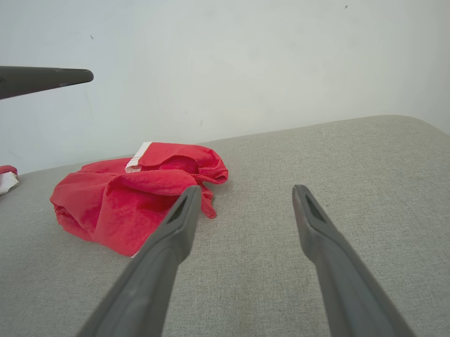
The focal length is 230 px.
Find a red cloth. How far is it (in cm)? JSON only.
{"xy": [113, 202], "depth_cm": 22.5}
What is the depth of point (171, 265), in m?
0.075
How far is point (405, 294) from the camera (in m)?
0.182
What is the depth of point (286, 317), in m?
0.186
